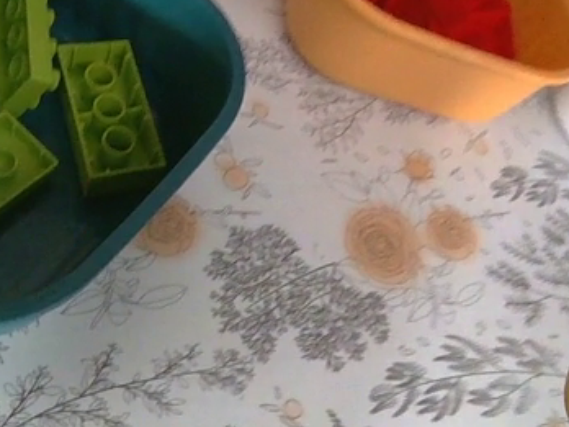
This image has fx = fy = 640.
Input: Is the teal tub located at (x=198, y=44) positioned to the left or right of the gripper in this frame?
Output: It's left for the teal tub located at (x=198, y=44).
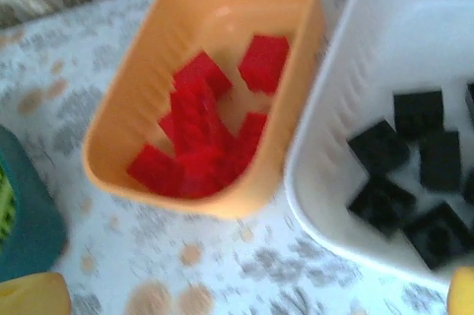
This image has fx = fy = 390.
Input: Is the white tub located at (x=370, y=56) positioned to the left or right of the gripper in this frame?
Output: It's right for the white tub located at (x=370, y=56).
